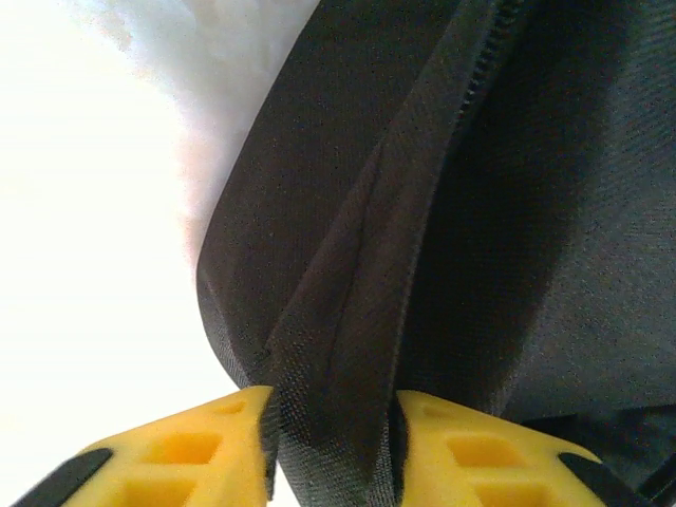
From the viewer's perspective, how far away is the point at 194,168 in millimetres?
162

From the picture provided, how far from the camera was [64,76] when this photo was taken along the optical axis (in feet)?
0.434

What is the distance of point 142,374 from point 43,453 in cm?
5.7

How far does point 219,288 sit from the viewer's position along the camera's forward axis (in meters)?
0.155

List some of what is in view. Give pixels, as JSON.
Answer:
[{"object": "zipper teeth", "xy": [486, 63]}]

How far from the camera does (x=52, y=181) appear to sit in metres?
0.144

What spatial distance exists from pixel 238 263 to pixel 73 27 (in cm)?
9.0

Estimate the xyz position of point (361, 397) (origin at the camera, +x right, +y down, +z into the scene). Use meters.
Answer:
(0.006, 0.029, 0.084)

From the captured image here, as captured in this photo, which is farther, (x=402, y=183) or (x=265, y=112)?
(x=265, y=112)

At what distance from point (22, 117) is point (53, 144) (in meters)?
0.011

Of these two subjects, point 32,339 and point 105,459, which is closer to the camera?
point 105,459

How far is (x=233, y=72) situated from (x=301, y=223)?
6.6 centimetres

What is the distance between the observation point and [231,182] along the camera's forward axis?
0.163 metres

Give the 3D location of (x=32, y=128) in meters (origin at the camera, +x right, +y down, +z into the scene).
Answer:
(-0.098, -0.042, 0.135)

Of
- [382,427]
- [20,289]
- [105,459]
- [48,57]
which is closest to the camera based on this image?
[105,459]

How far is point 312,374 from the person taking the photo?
92mm

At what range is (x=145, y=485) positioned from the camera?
59 millimetres

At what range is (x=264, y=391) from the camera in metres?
0.086
